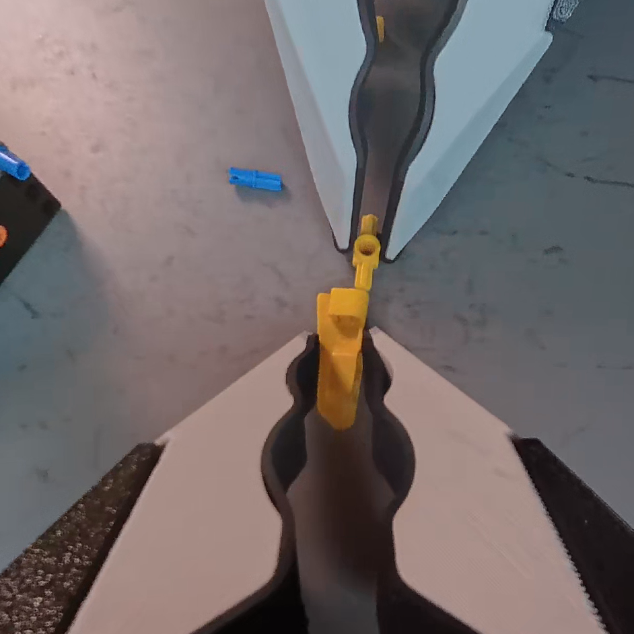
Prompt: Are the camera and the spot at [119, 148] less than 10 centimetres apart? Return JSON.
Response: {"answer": false}

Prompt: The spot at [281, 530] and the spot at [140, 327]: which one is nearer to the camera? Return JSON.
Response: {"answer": "spot at [281, 530]"}

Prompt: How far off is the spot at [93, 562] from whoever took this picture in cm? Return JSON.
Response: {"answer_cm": 7.1}

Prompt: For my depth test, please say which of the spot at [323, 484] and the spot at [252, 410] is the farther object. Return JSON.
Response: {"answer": "spot at [323, 484]"}

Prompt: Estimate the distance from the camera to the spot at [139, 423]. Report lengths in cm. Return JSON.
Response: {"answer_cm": 15.1}

